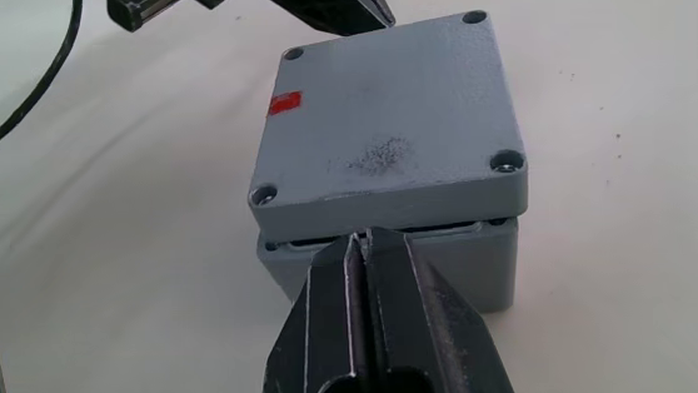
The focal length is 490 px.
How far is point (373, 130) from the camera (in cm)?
12.9
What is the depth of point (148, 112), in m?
0.255
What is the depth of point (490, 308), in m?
0.142
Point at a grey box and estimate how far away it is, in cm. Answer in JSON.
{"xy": [392, 132], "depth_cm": 12.6}
